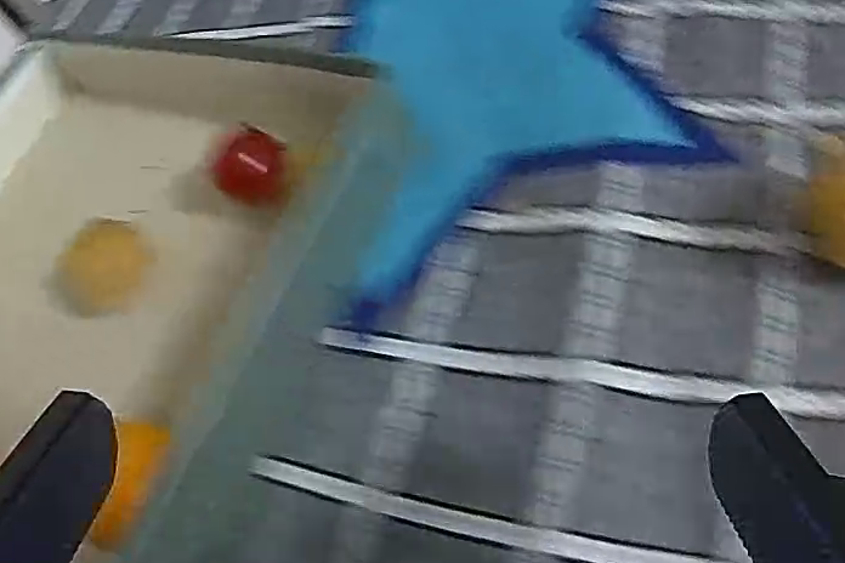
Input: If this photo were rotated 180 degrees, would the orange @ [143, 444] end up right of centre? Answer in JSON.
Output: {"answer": "yes"}
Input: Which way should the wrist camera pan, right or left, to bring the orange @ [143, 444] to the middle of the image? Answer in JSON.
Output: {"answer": "left"}
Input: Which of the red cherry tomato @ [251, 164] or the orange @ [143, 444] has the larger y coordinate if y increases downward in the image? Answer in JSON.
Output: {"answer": "the orange"}
